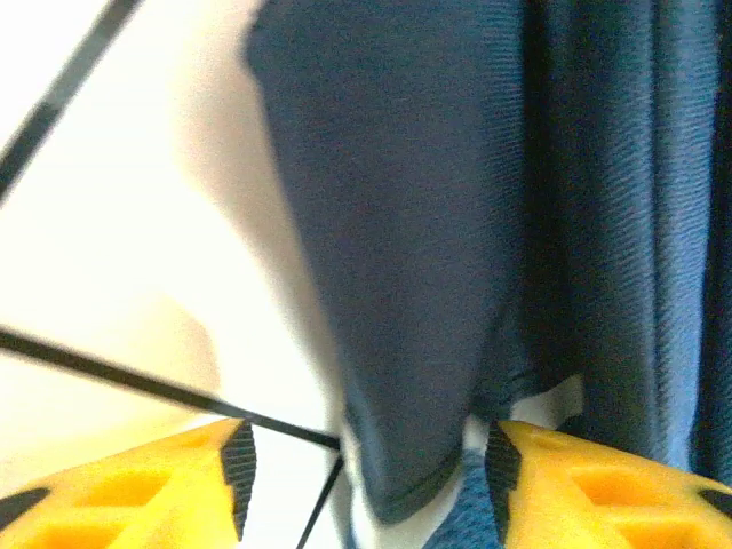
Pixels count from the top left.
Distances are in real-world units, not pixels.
Question: how far apart the spot at pixel (31, 60) and the spot at pixel (55, 478)
Answer: 6.4 cm

Question: how far apart the spot at pixel (267, 403) and the spot at pixel (71, 413)
Answer: 4.1 cm

Question: how far apart the spot at pixel (122, 427) and the spot at pixel (124, 402)
Answer: 0.5 cm

Question: Which one is more in the foreground, the spot at pixel (31, 60) or the spot at pixel (267, 403)?
Answer: the spot at pixel (31, 60)

Question: In terms of depth, which comes first from the camera: the spot at pixel (122, 427) or the spot at pixel (55, 478)?
Answer: the spot at pixel (55, 478)

